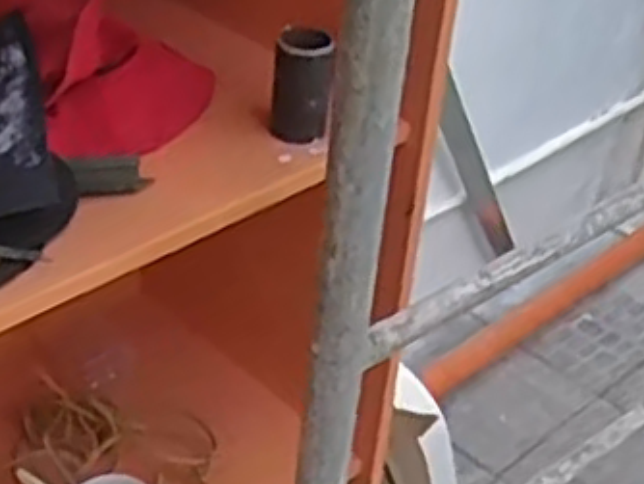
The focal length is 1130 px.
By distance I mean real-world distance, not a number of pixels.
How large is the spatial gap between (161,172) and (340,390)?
0.222 metres

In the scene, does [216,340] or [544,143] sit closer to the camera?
[216,340]

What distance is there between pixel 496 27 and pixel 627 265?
0.601 metres

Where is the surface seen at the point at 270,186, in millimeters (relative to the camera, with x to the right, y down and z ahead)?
(-41, -44, 901)

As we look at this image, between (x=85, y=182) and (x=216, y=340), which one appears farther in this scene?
(x=216, y=340)

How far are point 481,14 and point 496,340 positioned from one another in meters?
0.610

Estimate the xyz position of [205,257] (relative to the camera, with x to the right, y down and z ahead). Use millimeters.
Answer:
(-134, 18, 1294)

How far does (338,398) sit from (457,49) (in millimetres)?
1402

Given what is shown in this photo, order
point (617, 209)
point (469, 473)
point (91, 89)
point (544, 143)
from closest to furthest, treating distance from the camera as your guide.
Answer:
1. point (91, 89)
2. point (617, 209)
3. point (469, 473)
4. point (544, 143)

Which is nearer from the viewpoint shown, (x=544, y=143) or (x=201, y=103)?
(x=201, y=103)

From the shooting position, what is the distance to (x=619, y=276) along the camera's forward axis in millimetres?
2377

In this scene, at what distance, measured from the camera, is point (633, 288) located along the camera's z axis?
2381 mm

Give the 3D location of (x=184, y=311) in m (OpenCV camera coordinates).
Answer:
(-0.162, 0.081, 1.320)

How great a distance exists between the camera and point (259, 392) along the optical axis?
1312 millimetres

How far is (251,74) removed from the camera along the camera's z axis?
1.036 meters

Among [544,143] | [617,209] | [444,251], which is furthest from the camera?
[544,143]

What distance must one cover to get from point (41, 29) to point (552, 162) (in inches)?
64.63

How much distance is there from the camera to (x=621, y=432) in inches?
55.44

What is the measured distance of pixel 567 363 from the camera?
7.058 ft

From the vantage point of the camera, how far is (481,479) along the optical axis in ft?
6.222

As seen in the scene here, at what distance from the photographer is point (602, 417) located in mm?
2034

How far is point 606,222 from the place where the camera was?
104.7 cm

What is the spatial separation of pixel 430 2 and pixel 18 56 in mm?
335
